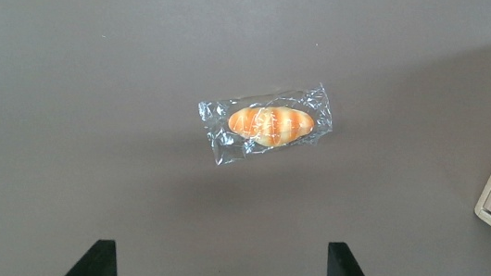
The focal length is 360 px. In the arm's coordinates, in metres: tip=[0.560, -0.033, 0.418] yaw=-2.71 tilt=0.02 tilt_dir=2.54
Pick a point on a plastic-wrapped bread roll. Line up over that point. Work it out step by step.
Plastic-wrapped bread roll: pixel (267, 125)
Where the gripper would land: (233, 99)
Gap right in the picture ≈ 0.050 m
Gap up in the picture ≈ -0.036 m
Picture right, in the arm's axes = (cos(yaw), sin(yaw)) = (cos(-2.71), sin(-2.71)) = (-0.908, -0.418)
Picture up, in the arm's axes = (-sin(yaw), cos(yaw)) = (0.418, -0.908)
Move = gap right × picture right + gap up × picture up = 0.050 × (-0.908, -0.418) + (-0.036) × (0.418, -0.908) = (-0.060, 0.012) m
Goal = tip + move = (0.560, -0.033) + (-0.060, 0.012) = (0.500, -0.021) m
Distance to move = √((-0.060)² + 0.012²) = 0.061 m
Lined up to begin with (within 0.02 m)? 0.061 ≥ 0.02, so no
